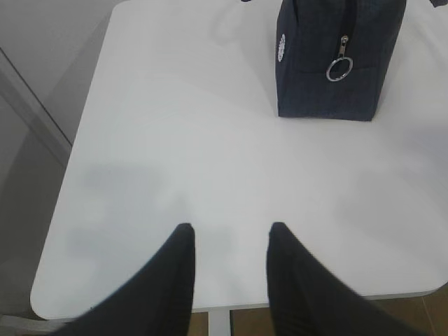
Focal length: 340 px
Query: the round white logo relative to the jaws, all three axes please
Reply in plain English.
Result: To bring the fingertips to the round white logo, the gripper must move 7.0 cm to the right, 5.2 cm up and 37.0 cm forward.
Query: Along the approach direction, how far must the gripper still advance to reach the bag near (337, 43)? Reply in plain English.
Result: The bag near (337, 43) lies ahead of the gripper tips, along the gripper axis, by 28.6 cm.
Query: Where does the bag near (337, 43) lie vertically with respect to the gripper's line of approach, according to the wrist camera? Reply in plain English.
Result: Looking through the wrist camera, the vertical separation between the gripper's forward line and the bag near (337, 43) is 5.6 cm up.
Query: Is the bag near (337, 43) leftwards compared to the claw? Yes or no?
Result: no
